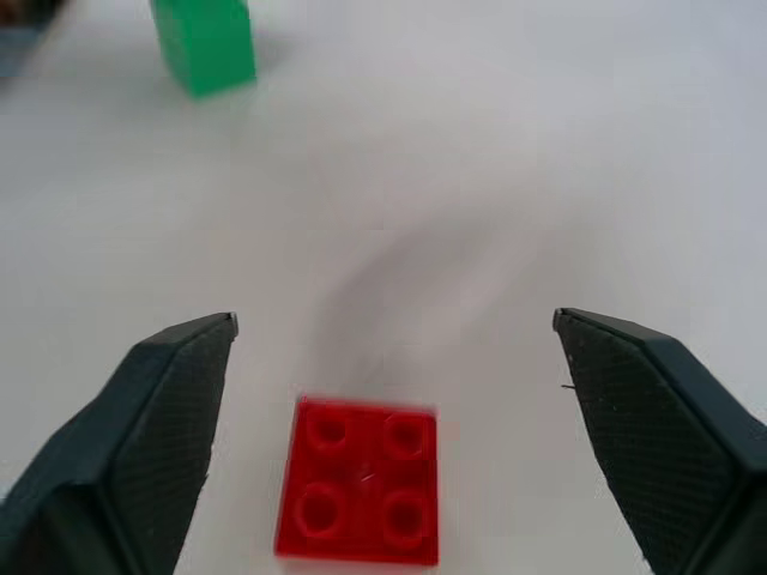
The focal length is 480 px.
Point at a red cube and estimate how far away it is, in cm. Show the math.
Location: (361, 496)
Edge pixels: (284, 476), (438, 485)
Size in the image = sqrt((438 - 284)^2 + (485 - 476)^2) = 154 px
Physical size: about 3.3 cm
Depth = focal length * physical size / size in the image = 480 * 3.3 / 154 = 10.3 cm
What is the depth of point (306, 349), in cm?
15.3
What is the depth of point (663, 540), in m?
0.068
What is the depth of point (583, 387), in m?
0.093
